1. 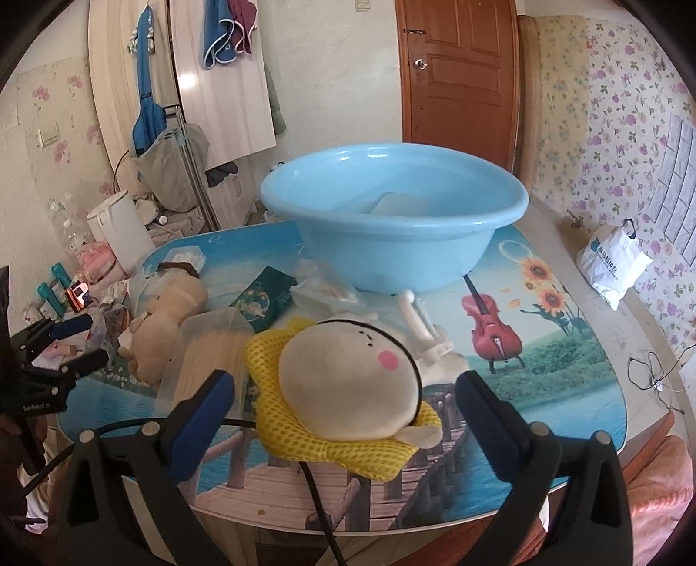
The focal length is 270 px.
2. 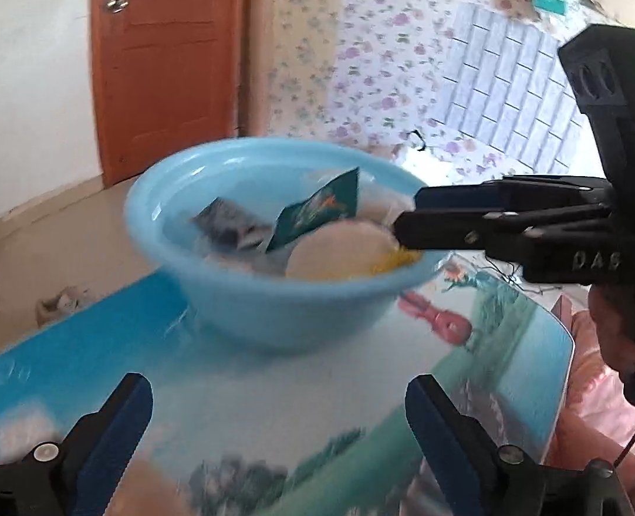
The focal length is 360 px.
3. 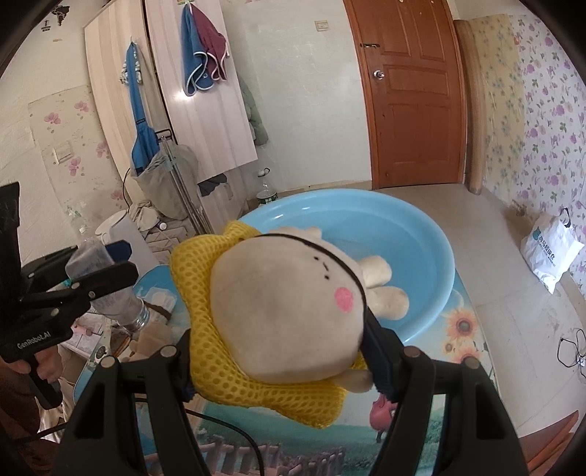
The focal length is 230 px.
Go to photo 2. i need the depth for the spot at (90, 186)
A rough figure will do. about 1421 mm
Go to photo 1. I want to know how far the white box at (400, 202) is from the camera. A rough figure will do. about 313 mm
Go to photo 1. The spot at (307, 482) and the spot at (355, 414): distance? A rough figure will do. about 64 mm
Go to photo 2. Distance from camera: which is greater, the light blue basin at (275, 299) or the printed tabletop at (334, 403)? the printed tabletop
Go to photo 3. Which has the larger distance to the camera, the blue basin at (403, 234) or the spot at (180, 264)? the blue basin at (403, 234)
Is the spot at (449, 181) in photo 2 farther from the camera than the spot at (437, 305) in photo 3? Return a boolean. true
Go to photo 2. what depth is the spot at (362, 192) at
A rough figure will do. about 258 mm
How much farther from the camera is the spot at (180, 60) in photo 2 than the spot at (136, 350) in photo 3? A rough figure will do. 1316 mm
